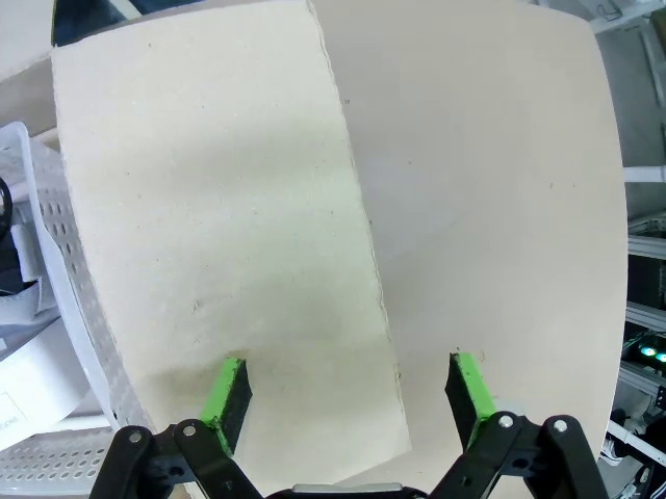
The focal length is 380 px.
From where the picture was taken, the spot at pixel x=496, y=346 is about 30cm away.
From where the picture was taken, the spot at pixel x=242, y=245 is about 15cm away.
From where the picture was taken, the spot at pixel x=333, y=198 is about 16cm away.
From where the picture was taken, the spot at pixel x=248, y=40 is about 14cm away.
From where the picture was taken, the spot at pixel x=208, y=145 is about 14cm away.
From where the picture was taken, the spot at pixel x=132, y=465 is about 8cm away.
